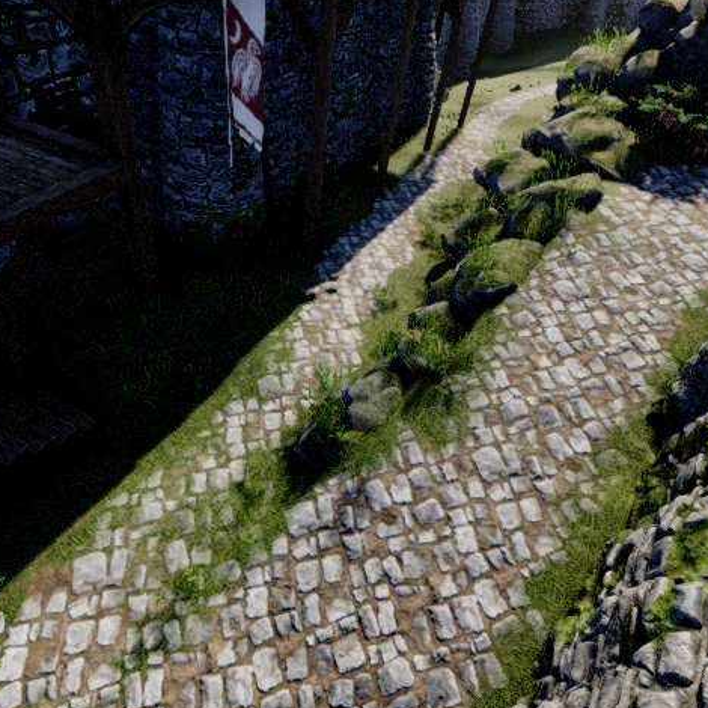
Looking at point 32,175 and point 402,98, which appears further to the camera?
point 402,98

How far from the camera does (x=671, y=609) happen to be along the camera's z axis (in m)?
3.96

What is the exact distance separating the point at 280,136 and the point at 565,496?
408 inches

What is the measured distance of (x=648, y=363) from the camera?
26.9 feet

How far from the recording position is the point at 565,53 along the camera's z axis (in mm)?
35628

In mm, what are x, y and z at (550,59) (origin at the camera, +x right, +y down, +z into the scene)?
(13972, -20972, 34863)

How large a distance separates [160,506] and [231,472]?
3.69 ft

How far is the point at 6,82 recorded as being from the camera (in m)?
9.17

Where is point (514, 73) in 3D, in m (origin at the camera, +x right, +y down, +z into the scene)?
(10.87, -19.08, 33.17)

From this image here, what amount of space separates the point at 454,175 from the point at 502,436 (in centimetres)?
1153

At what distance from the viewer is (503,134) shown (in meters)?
19.5

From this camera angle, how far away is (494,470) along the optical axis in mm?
7048

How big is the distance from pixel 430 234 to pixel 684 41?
27.0 feet

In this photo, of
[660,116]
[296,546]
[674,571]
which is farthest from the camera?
[660,116]

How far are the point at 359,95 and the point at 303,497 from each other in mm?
13104

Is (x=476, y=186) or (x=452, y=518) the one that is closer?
(x=452, y=518)

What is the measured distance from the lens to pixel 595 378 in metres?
8.00

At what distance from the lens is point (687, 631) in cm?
377

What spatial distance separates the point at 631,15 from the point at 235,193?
47.4 m

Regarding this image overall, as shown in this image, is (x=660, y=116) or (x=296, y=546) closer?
(x=296, y=546)

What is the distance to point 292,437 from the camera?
26.5 ft

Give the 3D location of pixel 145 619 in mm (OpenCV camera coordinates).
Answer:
(-2590, 3299, 5889)

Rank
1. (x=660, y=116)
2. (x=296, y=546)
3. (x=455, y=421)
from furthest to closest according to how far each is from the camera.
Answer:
(x=660, y=116) → (x=455, y=421) → (x=296, y=546)
